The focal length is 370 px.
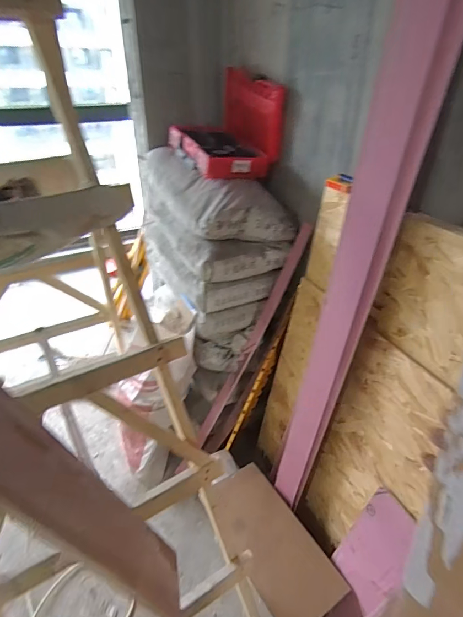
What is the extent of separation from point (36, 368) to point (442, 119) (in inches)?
83.77

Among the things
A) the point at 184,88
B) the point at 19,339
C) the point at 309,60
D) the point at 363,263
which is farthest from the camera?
the point at 184,88

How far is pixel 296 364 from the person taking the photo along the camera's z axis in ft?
4.50

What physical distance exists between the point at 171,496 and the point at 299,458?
0.54m

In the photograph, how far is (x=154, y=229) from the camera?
1.61 meters

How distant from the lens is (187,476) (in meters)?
0.89

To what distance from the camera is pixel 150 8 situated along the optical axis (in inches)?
54.08

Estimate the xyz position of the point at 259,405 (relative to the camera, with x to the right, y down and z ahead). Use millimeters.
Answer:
(118, 412, 1561)

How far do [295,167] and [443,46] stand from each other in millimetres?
615

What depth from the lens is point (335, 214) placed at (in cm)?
111.6

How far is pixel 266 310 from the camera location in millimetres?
1421

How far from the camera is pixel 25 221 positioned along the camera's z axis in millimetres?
631

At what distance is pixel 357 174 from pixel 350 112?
26.3cm

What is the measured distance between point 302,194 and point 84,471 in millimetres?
1168

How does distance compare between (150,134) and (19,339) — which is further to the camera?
(150,134)

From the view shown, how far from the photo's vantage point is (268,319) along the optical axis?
55.55 inches

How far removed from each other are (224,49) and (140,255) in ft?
3.43

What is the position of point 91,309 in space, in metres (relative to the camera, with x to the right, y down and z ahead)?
(-0.535, 0.005, 1.406)

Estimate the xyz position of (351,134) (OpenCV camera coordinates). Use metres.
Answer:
(0.345, -0.502, 1.062)

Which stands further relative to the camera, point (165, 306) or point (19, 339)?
point (165, 306)

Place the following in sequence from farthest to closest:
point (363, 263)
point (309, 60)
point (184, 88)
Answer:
point (184, 88) → point (309, 60) → point (363, 263)

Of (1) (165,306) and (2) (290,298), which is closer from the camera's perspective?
(2) (290,298)

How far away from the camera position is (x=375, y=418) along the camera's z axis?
104.0 cm
